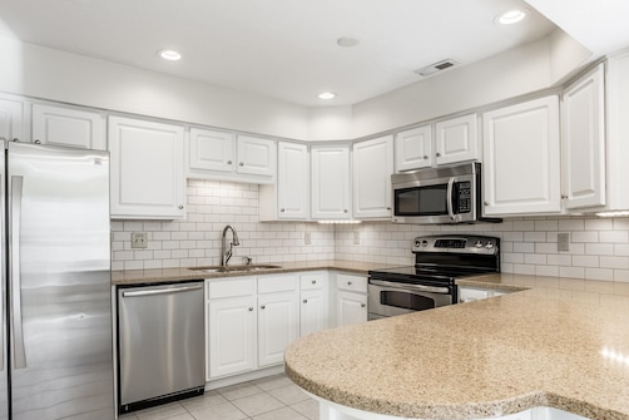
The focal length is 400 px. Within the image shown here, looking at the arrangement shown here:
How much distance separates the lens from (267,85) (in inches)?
136

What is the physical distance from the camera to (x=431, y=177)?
3.20 metres

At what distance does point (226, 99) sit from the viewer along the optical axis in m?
3.46

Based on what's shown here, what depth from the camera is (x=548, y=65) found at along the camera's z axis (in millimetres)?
2615

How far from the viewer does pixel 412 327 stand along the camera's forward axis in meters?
1.38

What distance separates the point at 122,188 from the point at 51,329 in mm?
1092

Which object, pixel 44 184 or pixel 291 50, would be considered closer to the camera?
pixel 44 184

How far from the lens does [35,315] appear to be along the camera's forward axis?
2.06 meters

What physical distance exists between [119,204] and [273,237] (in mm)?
1581

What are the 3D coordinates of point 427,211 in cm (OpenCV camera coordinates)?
(89, 2, 318)

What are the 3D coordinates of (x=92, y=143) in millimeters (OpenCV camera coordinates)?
(-1558, -461, 2781)

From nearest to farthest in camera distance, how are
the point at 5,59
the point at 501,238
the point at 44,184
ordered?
1. the point at 44,184
2. the point at 5,59
3. the point at 501,238

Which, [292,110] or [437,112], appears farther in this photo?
[292,110]

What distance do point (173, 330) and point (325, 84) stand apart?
2288 mm

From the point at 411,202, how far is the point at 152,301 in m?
2.13

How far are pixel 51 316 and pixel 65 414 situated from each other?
22.2 inches

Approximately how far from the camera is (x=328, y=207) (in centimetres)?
391

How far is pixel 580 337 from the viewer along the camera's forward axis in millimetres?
1256

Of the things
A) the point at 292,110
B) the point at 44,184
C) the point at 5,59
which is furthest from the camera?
the point at 292,110

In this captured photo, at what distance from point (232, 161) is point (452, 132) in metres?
1.80

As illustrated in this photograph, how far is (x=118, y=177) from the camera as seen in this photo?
284 centimetres

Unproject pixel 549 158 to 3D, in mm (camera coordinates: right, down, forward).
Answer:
(1473, -317, 2588)

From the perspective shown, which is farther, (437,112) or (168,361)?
(437,112)
